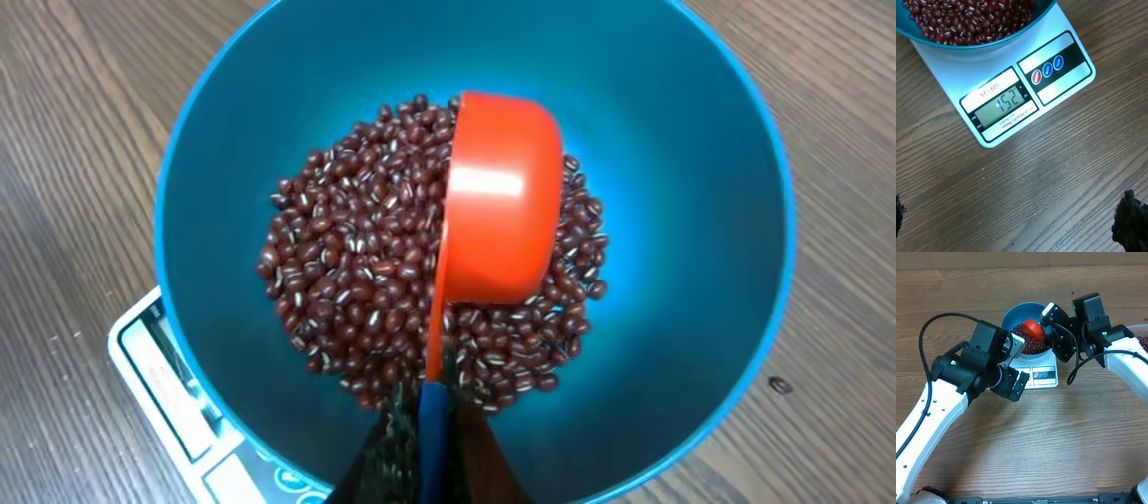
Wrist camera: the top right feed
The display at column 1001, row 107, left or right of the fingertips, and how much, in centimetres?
1.2 to the left

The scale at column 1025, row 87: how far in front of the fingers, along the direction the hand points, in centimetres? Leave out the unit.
17.0

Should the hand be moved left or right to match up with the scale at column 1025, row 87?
right

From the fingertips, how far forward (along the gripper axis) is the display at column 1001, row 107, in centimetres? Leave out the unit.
16.1

